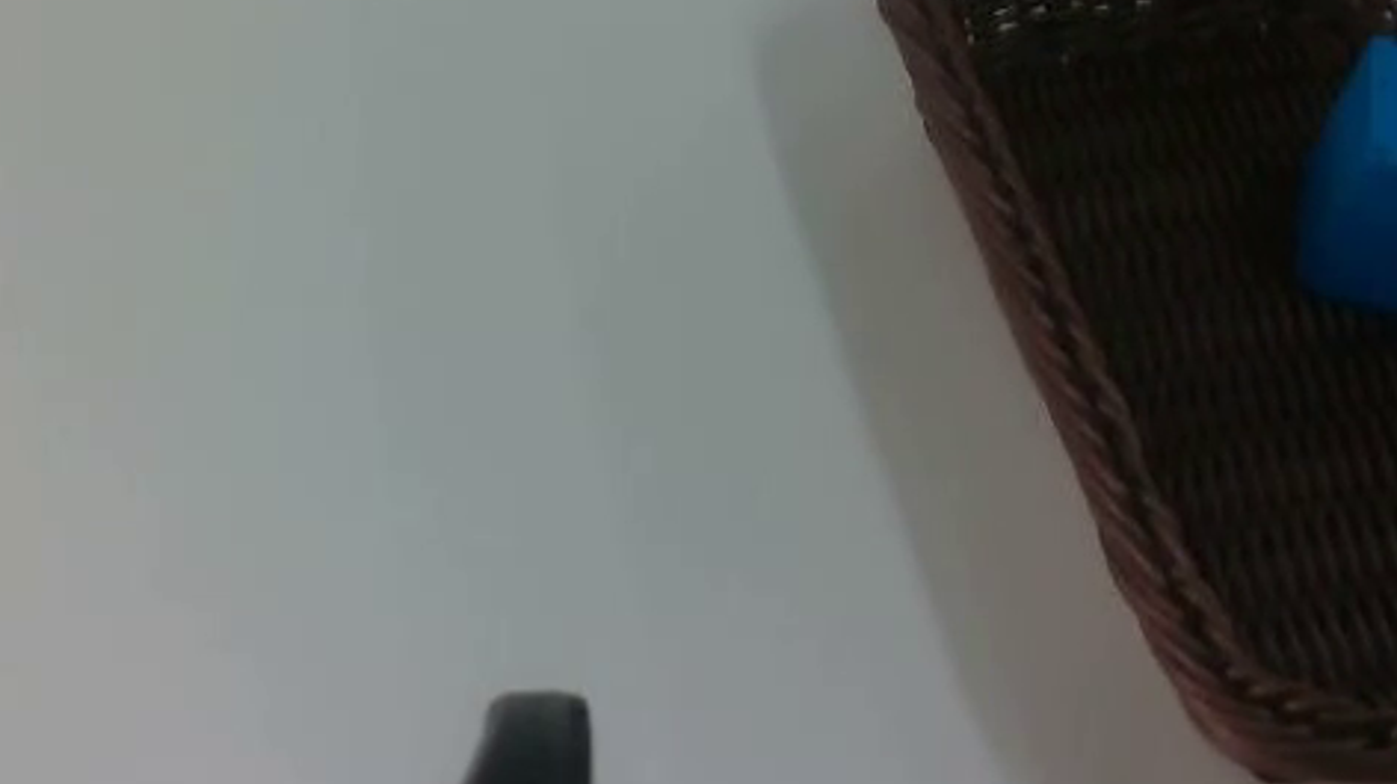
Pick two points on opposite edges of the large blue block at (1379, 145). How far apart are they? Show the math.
Actual size ≈ 7.2 cm
Opposite edges: (1379, 39), (1379, 312)
Size in pixels = 312 - 39 = 273 px
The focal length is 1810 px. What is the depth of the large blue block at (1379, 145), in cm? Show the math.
Distance = focal length × actual size / size in pixels = 1810 × 7.2 / 273 = 47.7 cm
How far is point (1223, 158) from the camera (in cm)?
53.3
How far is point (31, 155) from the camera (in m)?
0.564
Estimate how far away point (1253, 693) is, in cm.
36.4
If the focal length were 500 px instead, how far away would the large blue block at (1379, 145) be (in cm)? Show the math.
Distance = focal length × actual size / size in pixels = 500 × 7.2 / 273 = 13.2 cm
